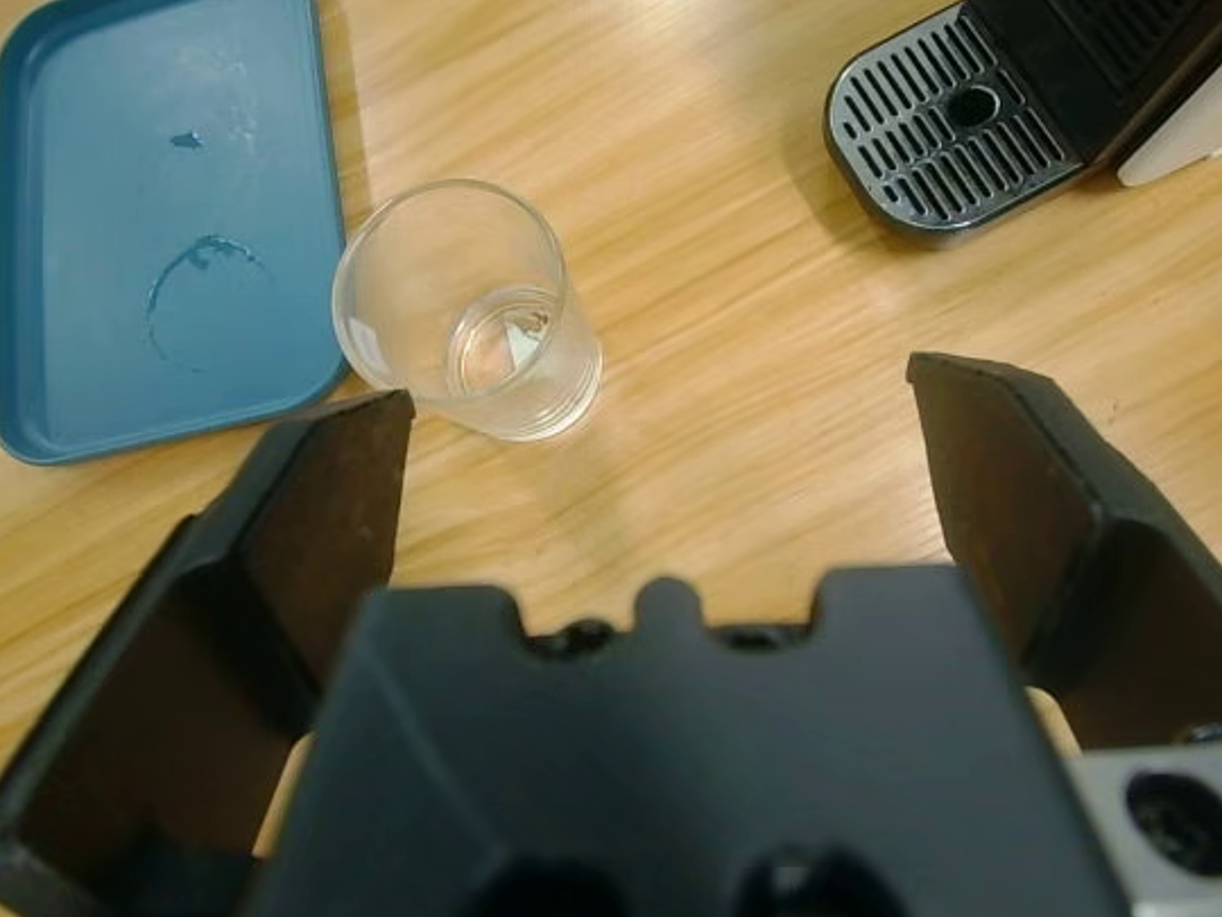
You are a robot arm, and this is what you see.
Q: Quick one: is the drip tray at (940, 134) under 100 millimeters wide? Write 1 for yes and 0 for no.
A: 1
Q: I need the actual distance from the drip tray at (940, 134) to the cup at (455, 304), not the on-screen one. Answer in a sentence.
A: The direct distance between the drip tray at (940, 134) and the cup at (455, 304) works out to 20.4 centimeters.
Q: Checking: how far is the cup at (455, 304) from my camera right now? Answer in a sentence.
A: The z-distance from the camera to the cup at (455, 304) is 28.4 centimeters.
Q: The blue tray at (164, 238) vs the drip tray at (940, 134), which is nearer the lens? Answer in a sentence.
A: When the blue tray at (164, 238) and the drip tray at (940, 134) are compared by distance to the camera, the closer is the drip tray.
